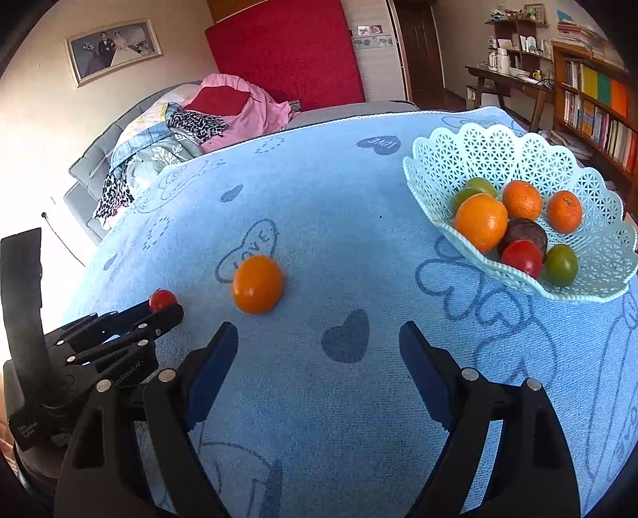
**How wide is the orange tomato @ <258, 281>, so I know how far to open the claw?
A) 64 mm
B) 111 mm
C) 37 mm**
C

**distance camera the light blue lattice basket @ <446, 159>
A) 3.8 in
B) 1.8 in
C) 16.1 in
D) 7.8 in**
D

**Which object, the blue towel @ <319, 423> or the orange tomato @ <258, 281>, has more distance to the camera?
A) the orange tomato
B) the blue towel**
A

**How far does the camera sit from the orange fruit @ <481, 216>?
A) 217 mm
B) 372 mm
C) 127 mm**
C

